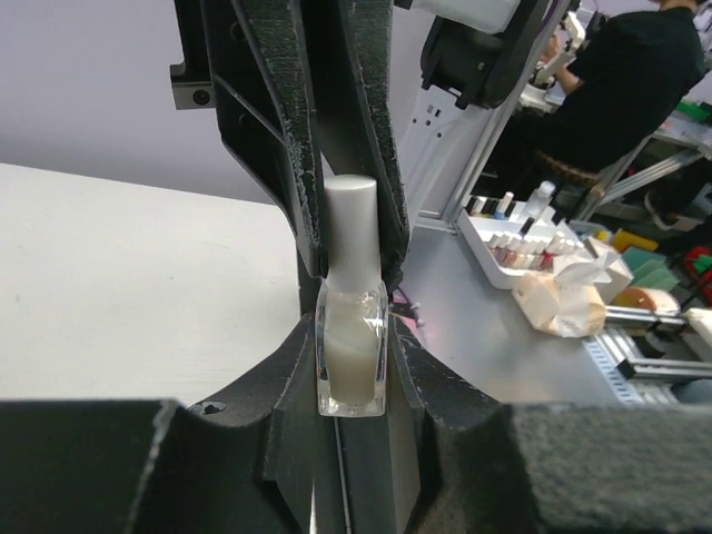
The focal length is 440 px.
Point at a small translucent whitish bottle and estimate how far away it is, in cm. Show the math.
Location: (352, 303)
Endpoints: (351, 175), (351, 416)
Span in the image = 416 − 175 = 241 px
True span ≈ 7.0 cm
Depth = focal length × true span ÷ span in the image = 440 × 7.0 ÷ 241 = 12.8 cm
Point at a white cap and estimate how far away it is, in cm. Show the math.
Location: (349, 194)
Endpoints: (351, 174), (354, 292)
Span in the image = √((354 − 351)² + (292 − 174)²) = 118 px
True span ≈ 3.2 cm
Depth = focal length × true span ÷ span in the image = 440 × 3.2 ÷ 118 = 11.9 cm
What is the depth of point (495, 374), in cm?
64.7
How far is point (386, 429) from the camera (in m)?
0.524
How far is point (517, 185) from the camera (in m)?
2.113
